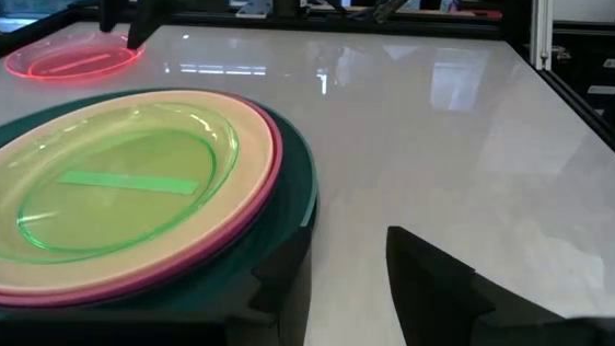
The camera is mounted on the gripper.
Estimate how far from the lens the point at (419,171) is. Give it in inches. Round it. Close to 12 in.
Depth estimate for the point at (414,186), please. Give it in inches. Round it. I'd say 11 in.
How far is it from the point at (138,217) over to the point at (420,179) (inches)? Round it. Around 8 in, point to point.
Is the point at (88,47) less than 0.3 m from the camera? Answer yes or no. No
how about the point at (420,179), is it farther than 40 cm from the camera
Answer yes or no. No
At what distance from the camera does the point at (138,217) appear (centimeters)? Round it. I'd say 22 cm.
